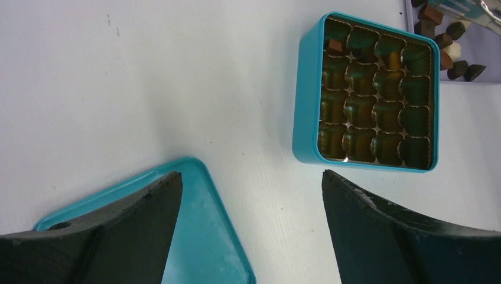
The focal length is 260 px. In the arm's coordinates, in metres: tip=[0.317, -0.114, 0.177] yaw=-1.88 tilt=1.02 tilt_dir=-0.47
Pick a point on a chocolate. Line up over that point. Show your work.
Chocolate: at (456, 71)
Spot straight below the gripper: (218, 173)
Gap right in the picture ≈ 0.382 m
Gap up in the picture ≈ 0.160 m
Picture right, in the arm's axes = (cos(yaw), sin(yaw)) = (cos(-1.88), sin(-1.88)) = (-0.304, -0.953)
Picture up, in the arm's axes = (-sin(yaw), cos(yaw)) = (0.953, -0.304)
Move = gap right * picture right + gap up * picture up = 0.382 * (-0.304, -0.953) + 0.160 * (0.953, -0.304) = (0.036, -0.413) m
Target = tip + move = (0.317, -0.114) + (0.036, -0.413) = (0.353, -0.527) m
Length of the move = sqrt(0.036^2 + (-0.413)^2) = 0.415 m
Lined up to begin with (within 0.02 m)? 0.415 >= 0.02, so no
